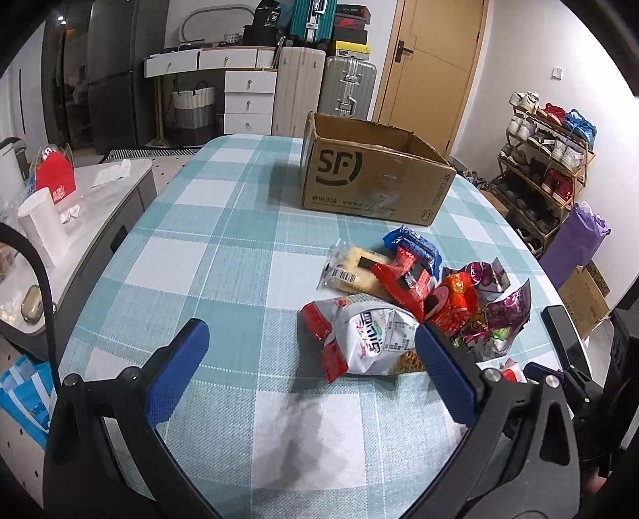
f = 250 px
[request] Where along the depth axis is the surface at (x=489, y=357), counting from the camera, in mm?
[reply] 164
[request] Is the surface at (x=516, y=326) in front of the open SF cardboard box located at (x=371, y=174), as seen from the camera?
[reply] Yes.
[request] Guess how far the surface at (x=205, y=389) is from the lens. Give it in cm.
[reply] 14.9
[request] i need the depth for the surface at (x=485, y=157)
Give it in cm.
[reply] 182.7
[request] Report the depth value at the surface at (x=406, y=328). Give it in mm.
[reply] 156
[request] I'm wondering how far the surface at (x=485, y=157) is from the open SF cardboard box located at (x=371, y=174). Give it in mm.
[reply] 2327
